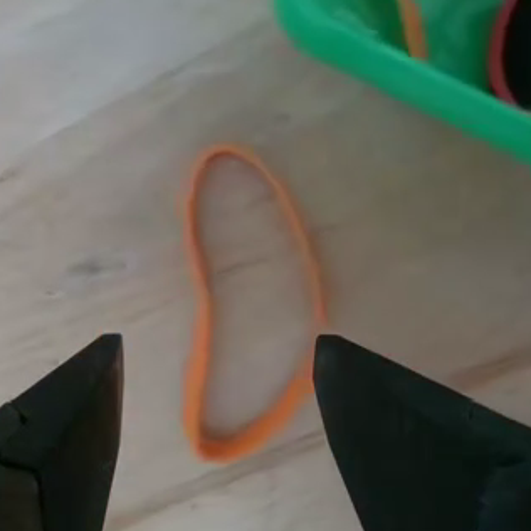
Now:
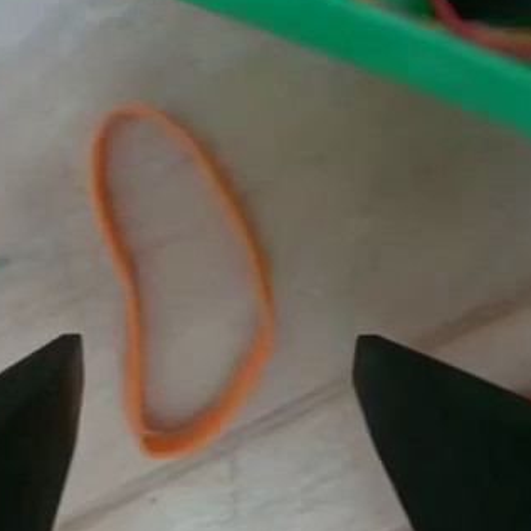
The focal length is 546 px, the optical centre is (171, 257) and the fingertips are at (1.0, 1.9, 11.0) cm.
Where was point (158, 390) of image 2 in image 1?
[216, 400]
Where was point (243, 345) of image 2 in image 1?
[296, 365]
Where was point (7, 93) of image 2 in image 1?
[124, 126]
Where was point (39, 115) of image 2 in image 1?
[148, 146]
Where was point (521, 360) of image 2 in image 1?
out of view
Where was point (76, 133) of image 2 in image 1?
[177, 167]
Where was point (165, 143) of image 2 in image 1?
[253, 180]
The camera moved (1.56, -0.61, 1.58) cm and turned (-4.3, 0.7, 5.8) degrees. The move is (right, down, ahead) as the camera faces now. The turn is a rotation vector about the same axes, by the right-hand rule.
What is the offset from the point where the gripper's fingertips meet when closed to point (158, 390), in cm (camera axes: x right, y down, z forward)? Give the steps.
Same point in image 1: (216, 400)
Lens distortion: small
Without the rotation = (216, 400) rotated by (4.3, -0.7, -5.8) degrees = (221, 352)
Parallax in x = 221 - 158 = 63 px
Pixels from centre = 221 - 171 = 50 px
Depth = (focal length · move right - pixels from centre · move ahead) / parallax = (546 · 1.56 - 50 · 1.58) / 63 = (851.76 - 79) / 63 = 772.76 / 63 = 12.3 cm
Right of the camera = (x - centre x) · depth / focal length = (158 - 171) · 12.3 / 546 = -0.3 cm
Down from the camera = (y - centre y) · depth / focal length = (390 - 257) · 12.3 / 546 = 3.0 cm
From the fingertips = (right, down, depth) - fingertips = (-0.3, 3.0, 12.3) - (1.0, 1.9, 11.0) = (-1.3, 1.1, 1.3) cm
Between the fingers? maybe
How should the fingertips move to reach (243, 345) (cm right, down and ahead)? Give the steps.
Same point in image 1: (296, 365)
Lens distortion: small
Without the rotation = (296, 365) rotated by (4.3, -0.7, -5.8) degrees = (296, 310)
Parallax in x = 296 - 243 = 53 px
Pixels from centre = 296 - 171 = 125 px
Depth = (focal length · move right - pixels from centre · move ahead) / parallax = (546 · 1.56 - 125 · 1.58) / 53 = (851.76 - 197.5) / 53 = 654.26 / 53 = 12.3 cm
Right of the camera = (x - centre x) · depth / focal length = (243 - 171) · 12.3 / 546 = 1.6 cm
Down from the camera = (y - centre y) · depth / focal length = (345 - 257) · 12.3 / 546 = 2.0 cm
From the fingertips = (right, down, depth) - fingertips = (1.6, 2.0, 12.3) - (1.0, 1.9, 11.0) = (0.6, 0.1, 1.3) cm
Between the fingers? maybe
